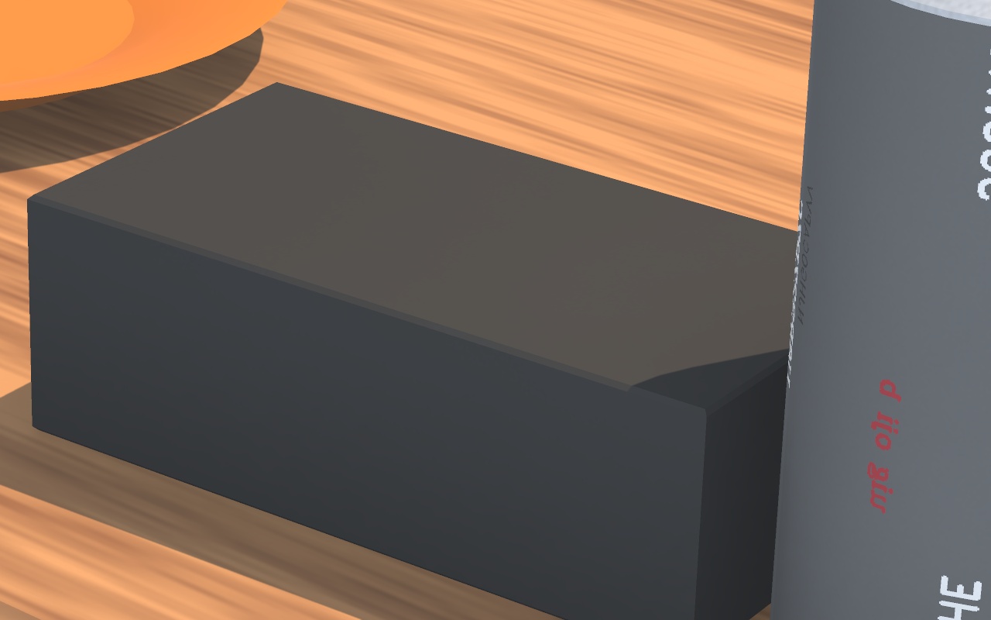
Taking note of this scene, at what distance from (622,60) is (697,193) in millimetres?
75

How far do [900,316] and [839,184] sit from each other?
2.1 cm

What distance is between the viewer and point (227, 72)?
797 millimetres

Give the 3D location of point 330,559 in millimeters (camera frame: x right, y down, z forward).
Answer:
(-27, 40, 600)

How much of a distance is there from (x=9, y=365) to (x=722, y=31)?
0.752 ft

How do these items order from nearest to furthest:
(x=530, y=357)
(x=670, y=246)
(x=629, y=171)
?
1. (x=530, y=357)
2. (x=670, y=246)
3. (x=629, y=171)

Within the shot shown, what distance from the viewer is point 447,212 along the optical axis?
0.619 meters

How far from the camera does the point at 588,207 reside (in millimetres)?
623

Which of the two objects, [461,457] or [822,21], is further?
[461,457]

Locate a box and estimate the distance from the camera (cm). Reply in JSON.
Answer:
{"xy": [428, 352], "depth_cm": 58.1}

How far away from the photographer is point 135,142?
75.9cm

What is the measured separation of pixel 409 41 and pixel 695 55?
6.3 cm

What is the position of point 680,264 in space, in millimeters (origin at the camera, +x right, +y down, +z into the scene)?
(30, -7, 602)

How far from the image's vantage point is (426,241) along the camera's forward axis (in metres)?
0.608

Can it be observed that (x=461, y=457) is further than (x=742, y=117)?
No

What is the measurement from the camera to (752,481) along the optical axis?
572 millimetres

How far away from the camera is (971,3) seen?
1.635 ft

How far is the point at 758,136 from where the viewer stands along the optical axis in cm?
77.3
